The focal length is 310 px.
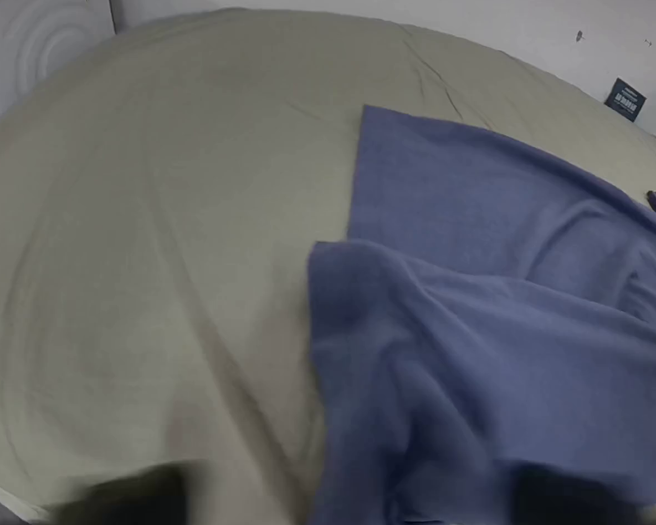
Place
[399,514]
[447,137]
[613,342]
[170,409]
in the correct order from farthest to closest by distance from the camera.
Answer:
[447,137]
[613,342]
[170,409]
[399,514]

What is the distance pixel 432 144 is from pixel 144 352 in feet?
0.93

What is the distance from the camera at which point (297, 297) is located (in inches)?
6.79

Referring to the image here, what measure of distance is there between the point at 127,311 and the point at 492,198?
0.27m

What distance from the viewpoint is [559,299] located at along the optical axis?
18.1 cm

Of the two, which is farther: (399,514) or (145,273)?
(145,273)

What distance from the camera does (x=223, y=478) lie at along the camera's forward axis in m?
0.12

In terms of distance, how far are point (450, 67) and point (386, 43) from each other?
0.14 meters

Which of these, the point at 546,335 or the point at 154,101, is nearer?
the point at 546,335

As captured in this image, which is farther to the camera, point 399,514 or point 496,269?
point 496,269

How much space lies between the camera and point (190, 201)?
21.2cm

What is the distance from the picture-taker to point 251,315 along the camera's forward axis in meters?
0.17

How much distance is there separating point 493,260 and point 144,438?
0.779 feet

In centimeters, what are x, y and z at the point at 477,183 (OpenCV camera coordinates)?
(12.4, -7.1, 24.4)

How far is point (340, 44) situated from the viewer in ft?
1.56

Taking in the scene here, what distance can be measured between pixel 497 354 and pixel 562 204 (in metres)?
0.19

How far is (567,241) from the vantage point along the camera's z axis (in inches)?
8.49

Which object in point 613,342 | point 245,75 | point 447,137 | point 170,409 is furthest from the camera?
point 245,75

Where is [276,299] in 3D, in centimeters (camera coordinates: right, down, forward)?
(-2.8, 2.0, 17.1)

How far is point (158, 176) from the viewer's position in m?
0.23

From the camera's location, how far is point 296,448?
13.2 centimetres

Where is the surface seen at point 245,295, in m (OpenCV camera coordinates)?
(-0.046, 0.017, 0.171)

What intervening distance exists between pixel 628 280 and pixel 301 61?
467 millimetres
